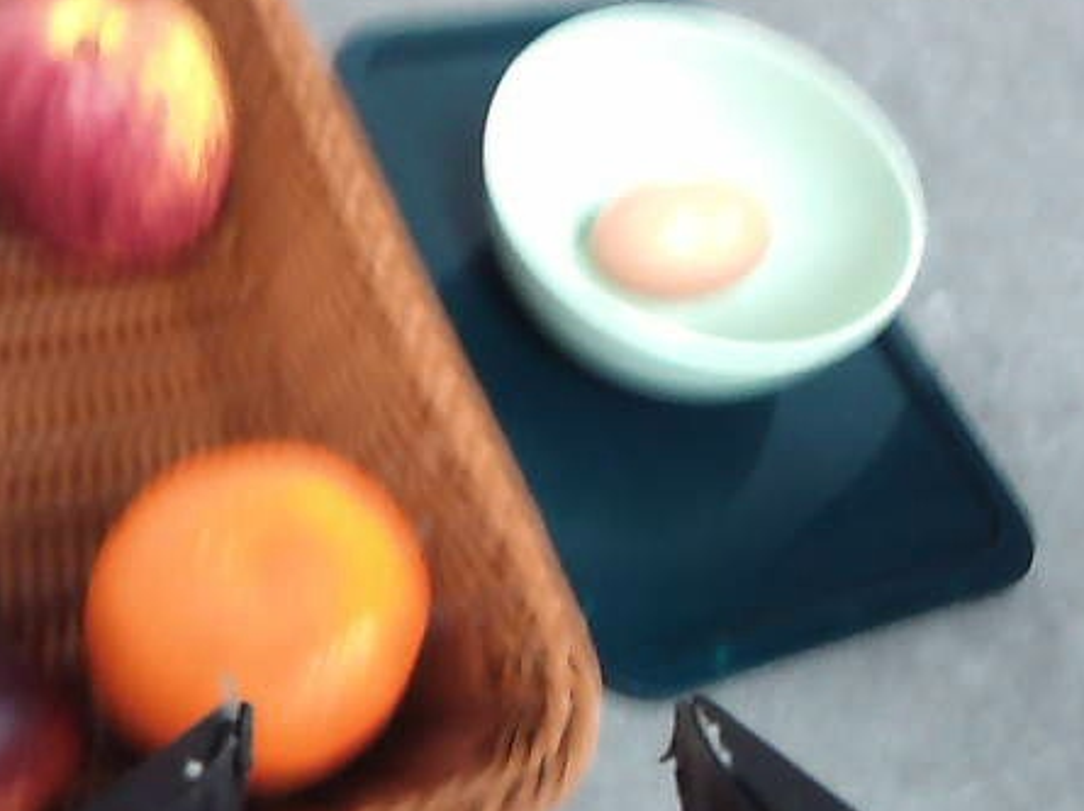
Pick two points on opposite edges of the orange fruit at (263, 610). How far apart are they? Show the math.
Actual size ≈ 7.3 cm
Edge pixels: (103, 548), (412, 668)
Size in pixels = sqrt((412 - 103)^2 + (668 - 548)^2) = 331 px
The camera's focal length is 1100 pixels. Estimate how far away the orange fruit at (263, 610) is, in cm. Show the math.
Distance = focal length * actual size / size in pixels = 1100 * 7.3 / 331 = 24.3 cm
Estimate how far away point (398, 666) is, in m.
0.24
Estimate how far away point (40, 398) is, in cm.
31.1
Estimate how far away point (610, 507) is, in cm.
34.1
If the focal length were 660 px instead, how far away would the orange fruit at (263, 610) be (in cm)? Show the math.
Distance = focal length * actual size / size in pixels = 660 * 7.3 / 331 = 14.6 cm
